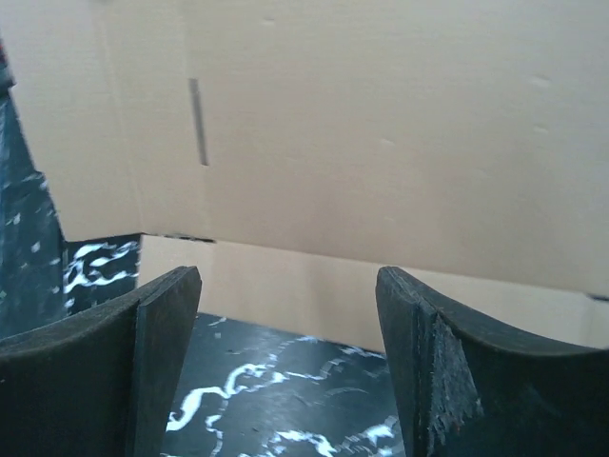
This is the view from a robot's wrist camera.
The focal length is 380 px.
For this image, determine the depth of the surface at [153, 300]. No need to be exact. 108 mm.
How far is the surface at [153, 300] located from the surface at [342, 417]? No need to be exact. 201 mm.
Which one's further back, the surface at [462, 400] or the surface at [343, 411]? The surface at [343, 411].
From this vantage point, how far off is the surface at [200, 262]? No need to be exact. 299 mm.
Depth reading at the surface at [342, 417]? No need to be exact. 261 mm.
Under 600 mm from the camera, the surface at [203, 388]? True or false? True.
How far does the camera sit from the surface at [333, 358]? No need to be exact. 274 mm.
